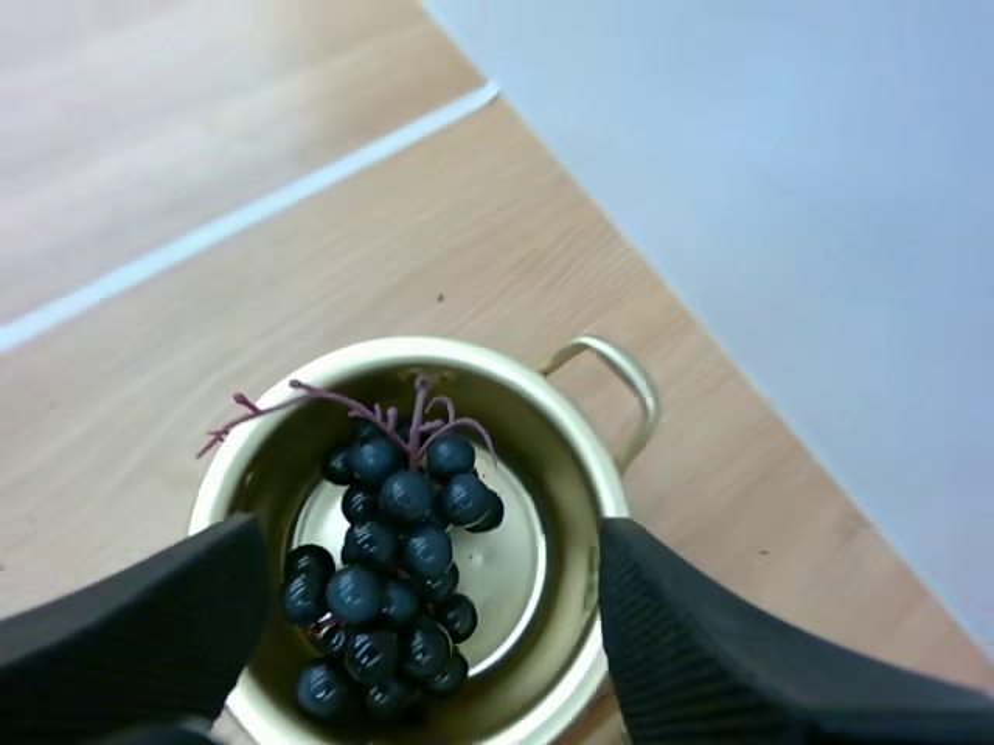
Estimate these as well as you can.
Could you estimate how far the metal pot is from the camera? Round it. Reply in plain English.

Seen from the camera, the metal pot lies at a depth of 24 cm.

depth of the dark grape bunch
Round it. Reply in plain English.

The scene depth at the dark grape bunch is 22 cm.

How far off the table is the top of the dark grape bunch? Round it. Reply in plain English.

The top of the dark grape bunch is 7 cm above the table.

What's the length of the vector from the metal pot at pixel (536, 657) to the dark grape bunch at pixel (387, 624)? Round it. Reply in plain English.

The metal pot at pixel (536, 657) and the dark grape bunch at pixel (387, 624) sit about 6 cm from each other.

